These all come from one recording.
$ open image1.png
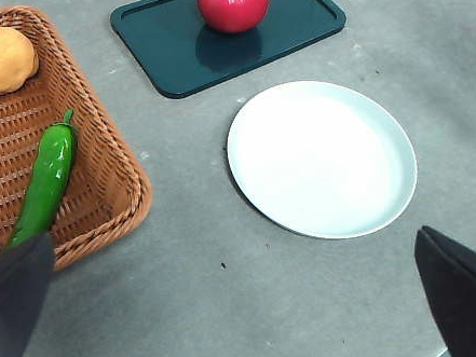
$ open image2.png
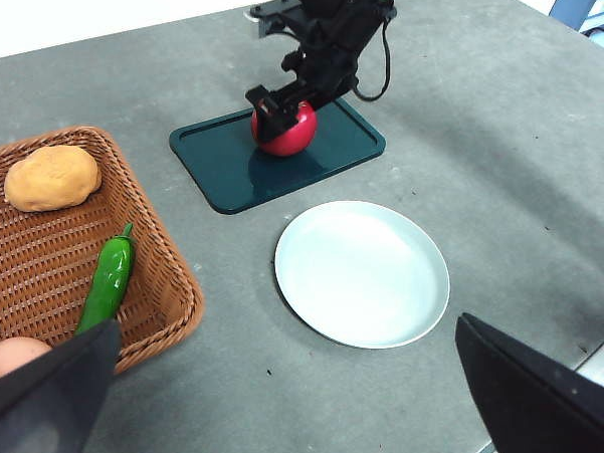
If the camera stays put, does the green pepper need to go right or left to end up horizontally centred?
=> right
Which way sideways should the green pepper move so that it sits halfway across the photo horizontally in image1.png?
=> right
